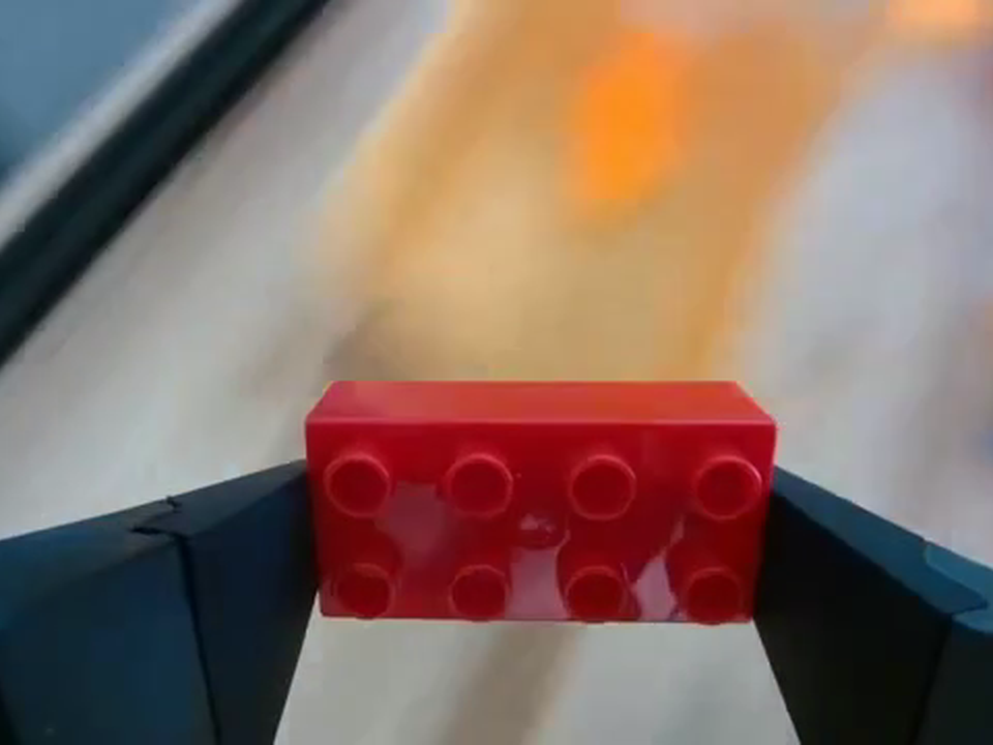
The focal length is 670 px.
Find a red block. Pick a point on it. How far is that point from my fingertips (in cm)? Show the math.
Where the fingertips would meet: pixel (523, 495), depth ≈ 11.0 cm
Red block: pixel (526, 499), depth ≈ 9.2 cm
Forward = object depth − fingertip depth = 9.2 − 11.0 = -1.8 cm
Right of the fingertips ≈ -0.1 cm
Down from the fingertips ≈ -0.2 cm
Distance = √(forward² + right² + down²) = √((-1.8)² + (-0.1)² + (-0.2)²) = 1.8 cm
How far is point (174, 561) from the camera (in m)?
0.065
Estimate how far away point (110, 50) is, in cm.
28.3
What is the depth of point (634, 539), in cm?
9.2
